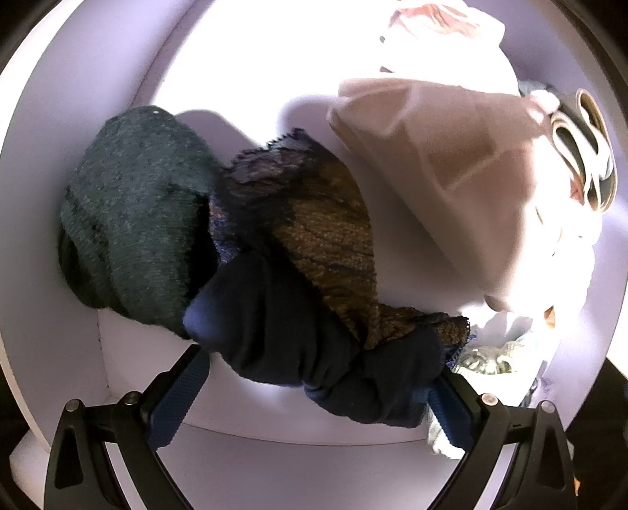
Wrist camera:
Q: What distance is the spot at x=110, y=175 from the camera at?
A: 2.6 inches
Q: Is the spot at x=181, y=182 out past 2 inches from the camera? (yes/no)
A: Yes
Q: Checking: how far is the spot at x=325, y=314 from my camera right now?
A: 2.8 inches
Q: Report the depth value at the spot at x=181, y=399.
A: 2.6 inches
Q: Find the distance between the spot at x=244, y=212 and the camera.
A: 2.6 inches
Q: Give me the range from the camera to the spot at x=231, y=182.
A: 2.7 inches
